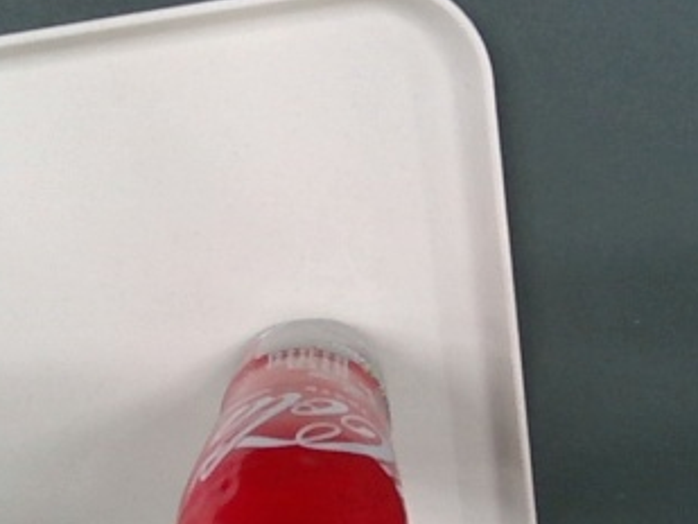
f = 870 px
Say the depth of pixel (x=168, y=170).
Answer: ~286 millimeters
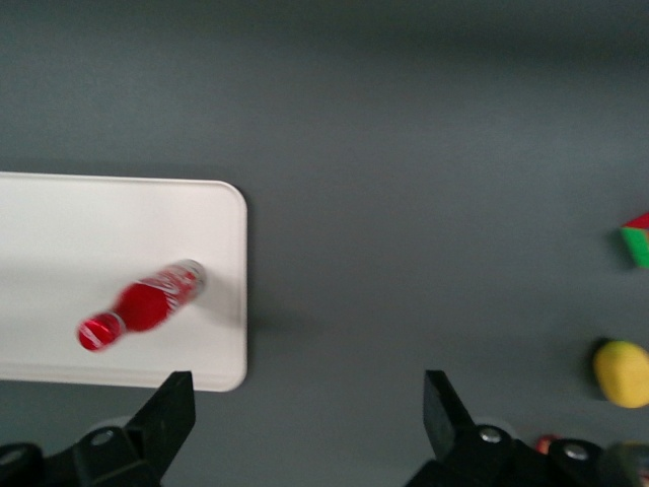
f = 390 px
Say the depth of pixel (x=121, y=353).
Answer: ~506 millimeters
